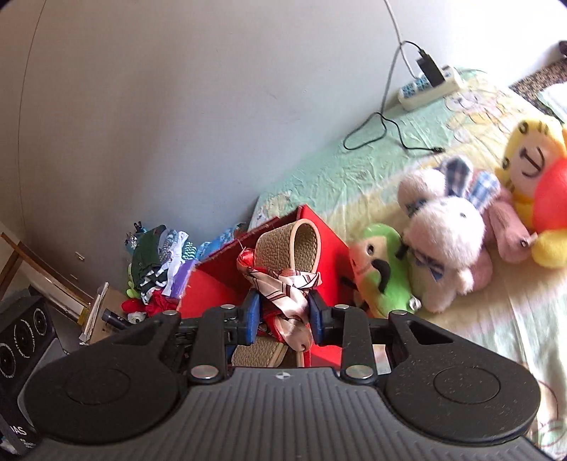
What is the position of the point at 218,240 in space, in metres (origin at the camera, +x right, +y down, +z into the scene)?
(-0.234, 0.039, 0.929)

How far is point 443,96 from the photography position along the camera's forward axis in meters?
0.477

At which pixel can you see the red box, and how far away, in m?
[209,284], 0.546 m

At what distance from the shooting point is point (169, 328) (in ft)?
0.251

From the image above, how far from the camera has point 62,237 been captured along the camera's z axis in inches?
55.05

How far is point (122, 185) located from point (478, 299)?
1.213 meters

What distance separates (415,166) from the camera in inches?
17.31

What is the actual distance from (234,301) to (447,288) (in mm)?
453

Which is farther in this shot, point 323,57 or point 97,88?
point 97,88

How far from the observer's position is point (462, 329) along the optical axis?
0.228 m

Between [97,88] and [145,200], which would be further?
[145,200]

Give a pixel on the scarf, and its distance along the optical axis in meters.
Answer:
(284,284), 0.132 meters

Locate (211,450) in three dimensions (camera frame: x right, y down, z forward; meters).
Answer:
(-0.013, 0.038, 0.032)

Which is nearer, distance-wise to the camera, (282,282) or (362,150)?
(282,282)

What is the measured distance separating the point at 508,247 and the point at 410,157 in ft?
1.040

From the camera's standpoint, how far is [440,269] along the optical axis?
237 mm

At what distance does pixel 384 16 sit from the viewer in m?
0.454

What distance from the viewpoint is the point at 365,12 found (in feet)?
1.499

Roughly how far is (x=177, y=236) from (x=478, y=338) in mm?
1010
